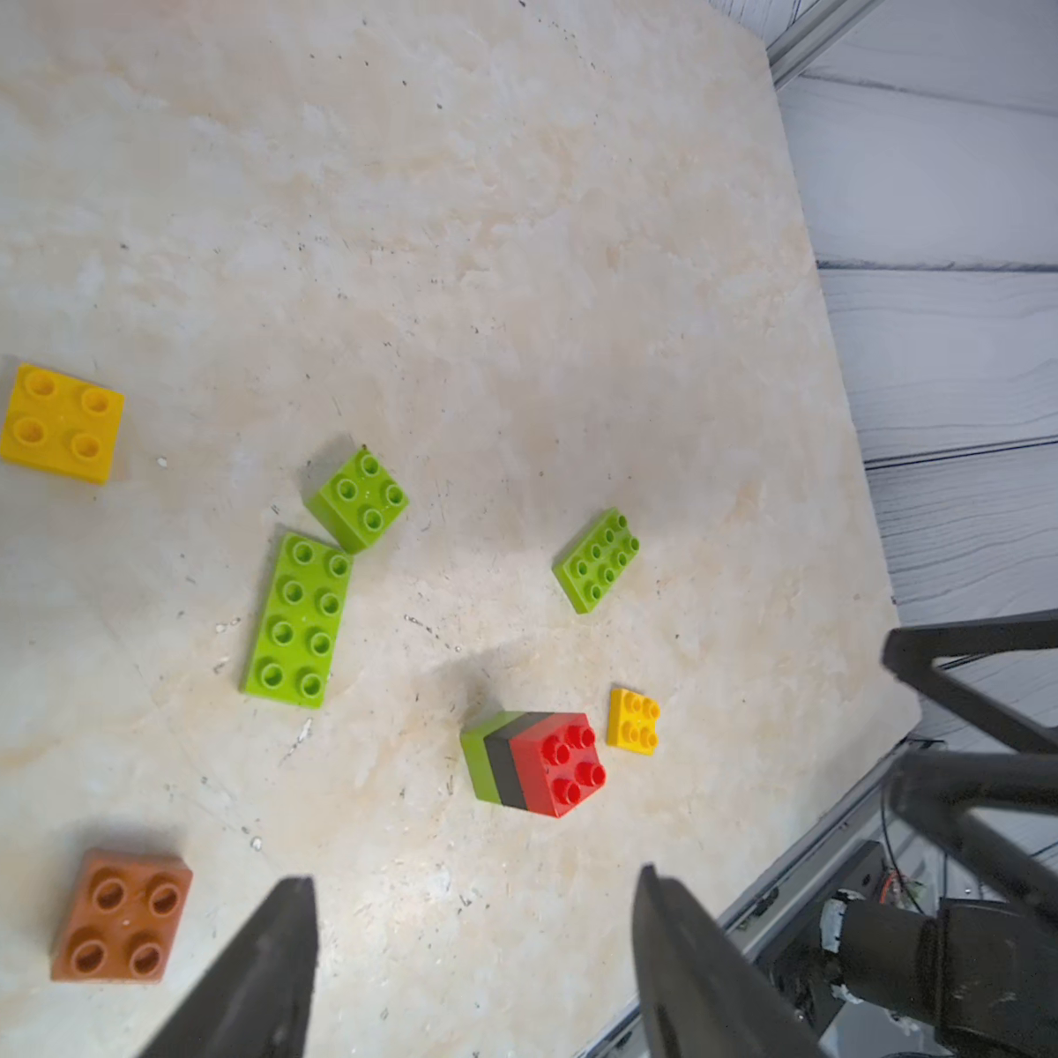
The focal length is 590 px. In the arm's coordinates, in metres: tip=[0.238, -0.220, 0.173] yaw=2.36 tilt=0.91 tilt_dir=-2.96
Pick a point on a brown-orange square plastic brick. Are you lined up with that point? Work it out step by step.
Brown-orange square plastic brick: at (133, 890)
Where the gripper would land if it went straight down: (208, 792)
Gap right in the image ≈ -0.025 m
Gap up in the image ≈ -0.025 m
Image right, in the arm's axes = (cos(yaw), sin(yaw)) = (cos(2.36), sin(2.36)) = (-0.710, 0.704)
Image up, in the arm's axes = (-sin(yaw), cos(yaw)) = (-0.704, -0.710)
Move = gap right · image right + gap up · image up = -0.025 · (-0.710, 0.704) + (-0.025) · (-0.704, -0.710) = (0.035, 0.000) m
Goal = tip + move = (0.238, -0.220) + (0.035, 0.000) = (0.273, -0.220) m
Distance to move = √(0.035² + 0.000²) = 0.035 m
Lined up (within 0.02 m)? 0.035 ≥ 0.02, so no
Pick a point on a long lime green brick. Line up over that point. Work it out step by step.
Long lime green brick: at (603, 556)
Where the gripper would land if it went straight down: (208, 792)
Gap right in the image ≈ 0.208 m
Gap up in the image ≈ 0.111 m
Image right, in the arm's axes = (cos(yaw), sin(yaw)) = (cos(2.36), sin(2.36)) = (-0.710, 0.704)
Image up, in the arm's axes = (-sin(yaw), cos(yaw)) = (-0.704, -0.710)
Move = gap right · image right + gap up · image up = 0.208 · (-0.710, 0.704) + 0.111 · (-0.704, -0.710) = (-0.226, 0.068) m
Goal = tip + move = (0.238, -0.220) + (-0.226, 0.068) = (0.012, -0.152) m
Distance to move = √((-0.226)² + 0.068²) = 0.236 m
Already lined up (within 0.02 m)? 0.236 ≥ 0.02, so no
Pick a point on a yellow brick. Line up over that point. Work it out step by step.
Yellow brick: at (63, 413)
Where the gripper would land if it went straight down: (208, 792)
Gap right in the image ≈ -0.062 m
Gap up in the image ≈ 0.121 m
Image right, in the arm's axes = (cos(yaw), sin(yaw)) = (cos(2.36), sin(2.36)) = (-0.710, 0.704)
Image up, in the arm's axes = (-sin(yaw), cos(yaw)) = (-0.704, -0.710)
Move = gap right · image right + gap up · image up = -0.062 · (-0.710, 0.704) + 0.121 · (-0.704, -0.710) = (-0.041, -0.130) m
Goal = tip + move = (0.238, -0.220) + (-0.041, -0.130) = (0.197, -0.350) m
Distance to move = √((-0.041)² + (-0.130)²) = 0.136 m
Already lined up (within 0.02 m)? 0.136 ≥ 0.02, so no
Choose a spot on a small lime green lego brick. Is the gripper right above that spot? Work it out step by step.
Small lime green lego brick: at (356, 504)
Where the gripper would land if it went straight down: (208, 792)
Gap right in the image ≈ 0.045 m
Gap up in the image ≈ 0.108 m
Image right, in the arm's axes = (cos(yaw), sin(yaw)) = (cos(2.36), sin(2.36)) = (-0.710, 0.704)
Image up, in the arm's axes = (-sin(yaw), cos(yaw)) = (-0.704, -0.710)
Move = gap right · image right + gap up · image up = 0.045 · (-0.710, 0.704) + 0.108 · (-0.704, -0.710) = (-0.108, -0.045) m
Goal = tip + move = (0.238, -0.220) + (-0.108, -0.045) = (0.130, -0.265) m
Distance to move = √((-0.108)² + (-0.045)²) = 0.117 m
Lined up (within 0.02 m)? 0.117 ≥ 0.02, so no
